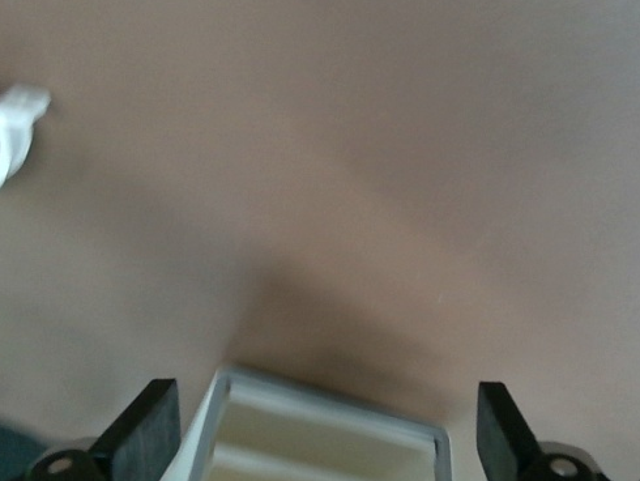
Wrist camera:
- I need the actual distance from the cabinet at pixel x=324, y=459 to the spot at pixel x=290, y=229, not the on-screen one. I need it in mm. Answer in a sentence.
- Taking depth into account, the cabinet at pixel x=324, y=459 and the spot at pixel x=290, y=229 are 288 millimeters apart.
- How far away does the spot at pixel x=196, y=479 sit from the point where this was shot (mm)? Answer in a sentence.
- In this image, the depth of the spot at pixel x=196, y=479 is roughly 477 millimeters.
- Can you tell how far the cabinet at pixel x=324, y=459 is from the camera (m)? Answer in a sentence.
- The range from the camera to the cabinet at pixel x=324, y=459 is 0.548 meters.
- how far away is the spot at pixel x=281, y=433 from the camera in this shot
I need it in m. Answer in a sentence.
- The camera sees the spot at pixel x=281, y=433 at a depth of 0.550 meters.
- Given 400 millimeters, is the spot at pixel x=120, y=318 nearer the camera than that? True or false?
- false
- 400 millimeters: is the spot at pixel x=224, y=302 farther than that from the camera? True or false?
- true
